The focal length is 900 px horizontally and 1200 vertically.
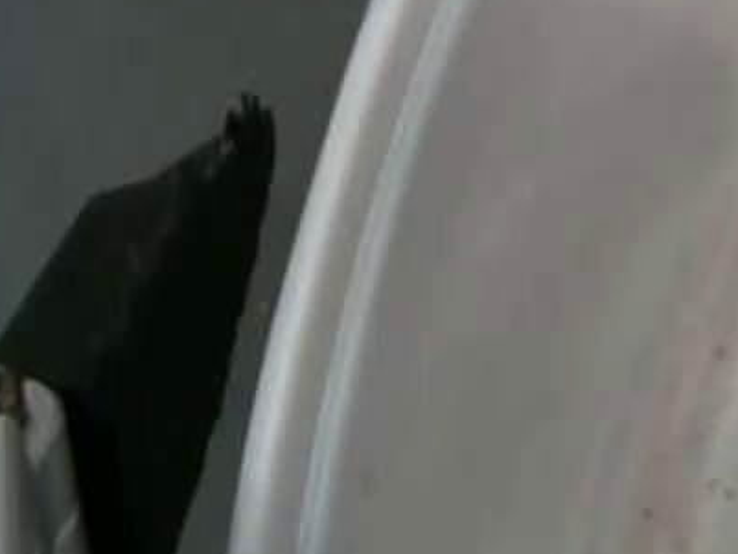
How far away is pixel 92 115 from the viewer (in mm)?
188

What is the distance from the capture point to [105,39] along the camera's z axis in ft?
0.633

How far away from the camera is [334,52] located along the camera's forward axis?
0.193 metres

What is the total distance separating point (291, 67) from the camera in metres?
0.192

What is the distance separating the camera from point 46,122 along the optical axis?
0.188 meters

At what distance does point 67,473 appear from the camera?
93 mm

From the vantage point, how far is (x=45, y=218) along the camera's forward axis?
0.182 meters
